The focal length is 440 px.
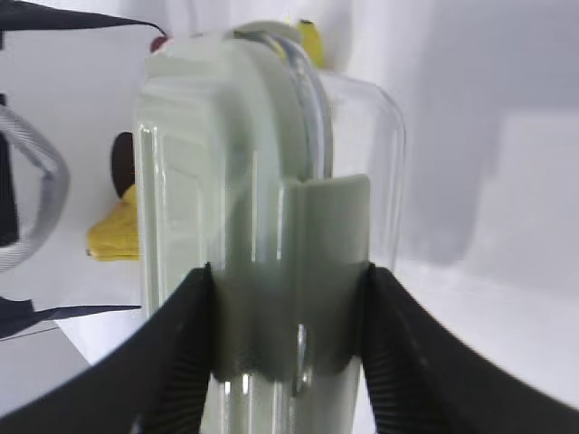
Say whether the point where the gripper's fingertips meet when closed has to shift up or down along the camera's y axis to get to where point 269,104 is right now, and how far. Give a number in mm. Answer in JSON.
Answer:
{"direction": "up", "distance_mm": 47}

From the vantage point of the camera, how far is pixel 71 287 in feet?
1.10

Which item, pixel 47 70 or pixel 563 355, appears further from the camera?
pixel 47 70

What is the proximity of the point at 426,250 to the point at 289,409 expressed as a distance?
0.12 meters

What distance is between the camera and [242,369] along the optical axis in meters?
0.11

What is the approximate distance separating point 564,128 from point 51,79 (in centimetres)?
31.9

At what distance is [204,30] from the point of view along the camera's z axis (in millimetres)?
338

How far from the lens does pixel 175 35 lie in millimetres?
376

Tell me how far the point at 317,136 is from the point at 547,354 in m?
0.14

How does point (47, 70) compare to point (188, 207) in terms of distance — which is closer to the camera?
point (188, 207)

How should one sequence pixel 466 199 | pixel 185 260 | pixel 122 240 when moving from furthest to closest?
1. pixel 122 240
2. pixel 466 199
3. pixel 185 260

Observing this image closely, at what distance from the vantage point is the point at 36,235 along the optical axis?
11.07 inches

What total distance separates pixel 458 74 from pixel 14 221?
0.875 ft

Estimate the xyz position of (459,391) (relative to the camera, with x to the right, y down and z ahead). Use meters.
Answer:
(0.025, 0.028, 0.066)

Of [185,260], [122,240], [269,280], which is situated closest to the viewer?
[269,280]

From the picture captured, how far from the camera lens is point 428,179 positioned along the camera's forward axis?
0.20 metres

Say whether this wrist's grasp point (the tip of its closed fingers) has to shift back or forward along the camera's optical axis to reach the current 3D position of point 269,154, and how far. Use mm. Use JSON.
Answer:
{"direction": "back", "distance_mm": 23}

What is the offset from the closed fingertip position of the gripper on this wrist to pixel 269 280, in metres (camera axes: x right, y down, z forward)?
(-0.004, -0.007, -0.020)

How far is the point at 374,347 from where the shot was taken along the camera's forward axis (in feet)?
0.33

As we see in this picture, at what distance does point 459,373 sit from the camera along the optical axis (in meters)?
0.07

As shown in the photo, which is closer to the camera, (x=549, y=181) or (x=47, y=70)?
(x=549, y=181)

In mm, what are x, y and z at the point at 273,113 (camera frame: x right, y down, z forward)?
(-4, -19, 98)

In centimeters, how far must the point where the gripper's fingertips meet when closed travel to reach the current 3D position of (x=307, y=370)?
2.2

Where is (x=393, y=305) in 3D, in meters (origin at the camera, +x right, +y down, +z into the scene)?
(0.021, 0.022, 0.093)

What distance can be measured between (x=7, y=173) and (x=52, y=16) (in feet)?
0.48

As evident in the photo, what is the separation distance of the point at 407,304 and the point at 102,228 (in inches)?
10.09

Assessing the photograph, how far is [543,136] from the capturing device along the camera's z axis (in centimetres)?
16.3
